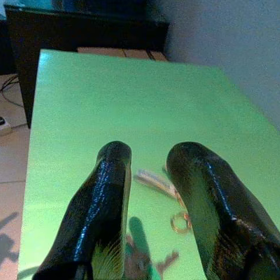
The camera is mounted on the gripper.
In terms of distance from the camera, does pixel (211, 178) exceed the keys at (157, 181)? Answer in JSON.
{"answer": false}
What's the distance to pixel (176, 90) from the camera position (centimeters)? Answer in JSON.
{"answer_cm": 49.5}
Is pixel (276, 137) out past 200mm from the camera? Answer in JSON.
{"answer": true}
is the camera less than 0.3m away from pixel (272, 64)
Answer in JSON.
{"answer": false}
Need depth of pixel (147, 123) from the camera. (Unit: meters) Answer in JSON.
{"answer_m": 0.392}
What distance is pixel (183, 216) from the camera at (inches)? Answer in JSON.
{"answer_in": 10.9}
